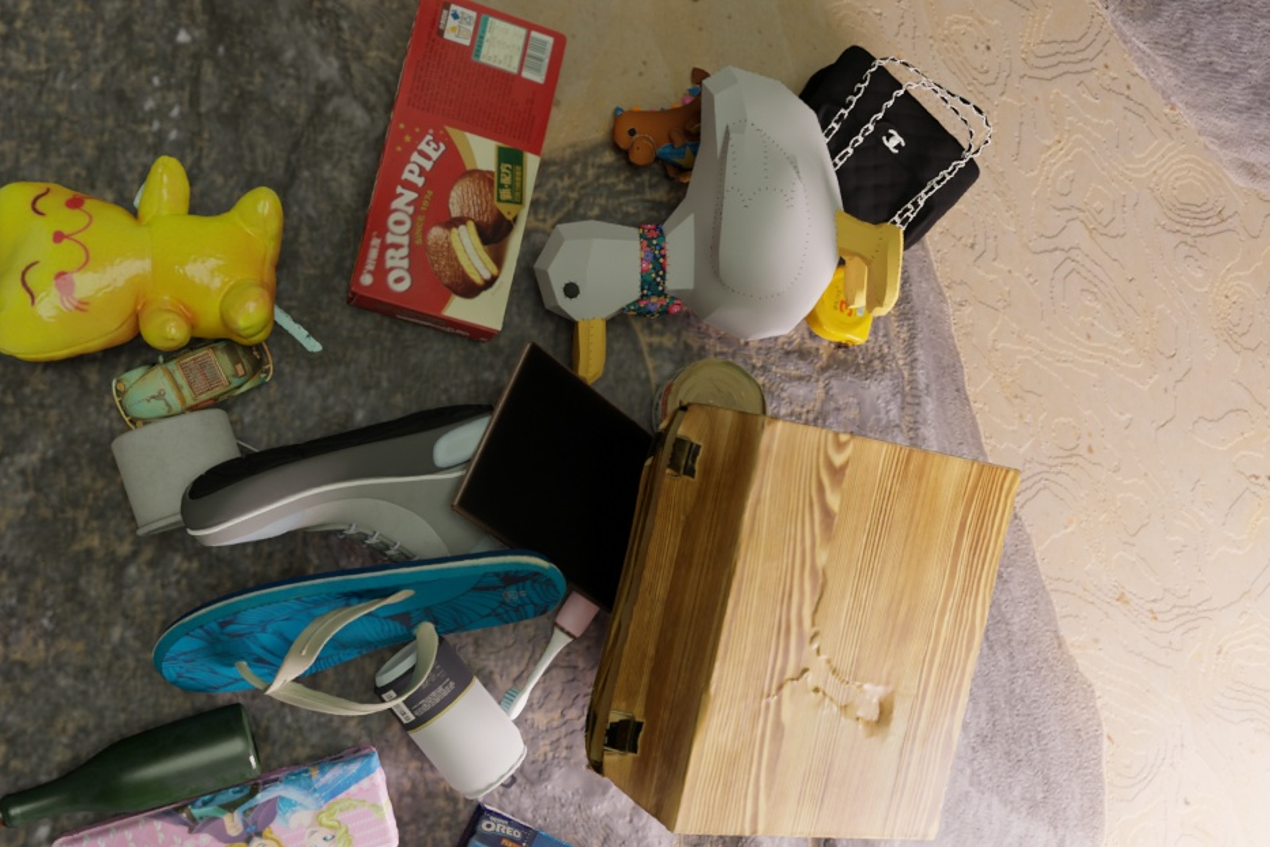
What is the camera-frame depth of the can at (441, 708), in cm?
92.3
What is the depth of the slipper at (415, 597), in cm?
84.1
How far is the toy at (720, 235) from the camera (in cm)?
94.6
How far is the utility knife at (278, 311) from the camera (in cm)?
91.2
